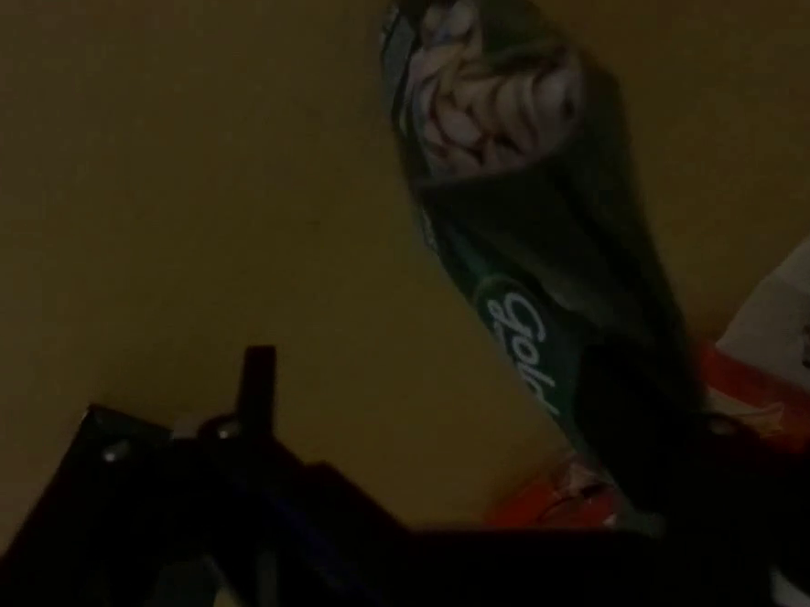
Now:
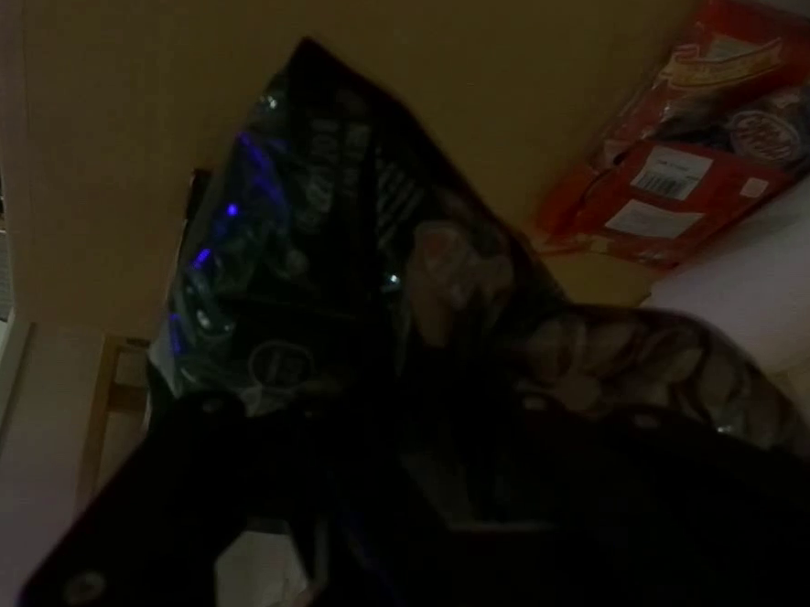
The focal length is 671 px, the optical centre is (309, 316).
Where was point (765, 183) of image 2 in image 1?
hidden
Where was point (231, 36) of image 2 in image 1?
[150, 280]
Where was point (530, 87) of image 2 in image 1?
[492, 391]
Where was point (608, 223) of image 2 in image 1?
hidden
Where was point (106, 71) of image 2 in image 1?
out of view
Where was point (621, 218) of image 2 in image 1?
hidden
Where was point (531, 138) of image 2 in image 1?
[488, 439]
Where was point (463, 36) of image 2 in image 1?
[421, 328]
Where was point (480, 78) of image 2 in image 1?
[435, 371]
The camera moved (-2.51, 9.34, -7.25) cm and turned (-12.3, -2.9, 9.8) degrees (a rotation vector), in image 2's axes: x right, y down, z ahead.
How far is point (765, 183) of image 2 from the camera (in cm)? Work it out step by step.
Match in image 1: hidden, so can't triangulate
Depth: about 43.9 cm
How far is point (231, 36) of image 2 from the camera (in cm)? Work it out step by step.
Match in image 1: (150, 280)
Lens distortion: small
Corrected for the turn = (150, 280) rotated by (12.3, 2.9, -9.8) degrees = (165, 159)
Parallax in y = 159 - 36 = 123 px
Pixels from centre = 159 - 316 = -157 px
Depth = (focal length * move down - pixels from centre * move ahead) / parallax = (671 * 9.34 - (-157) * (-7.25)) / 123 = (6267.14 - 1138.25) / 123 = 5128.89 / 123 = 41.7 cm
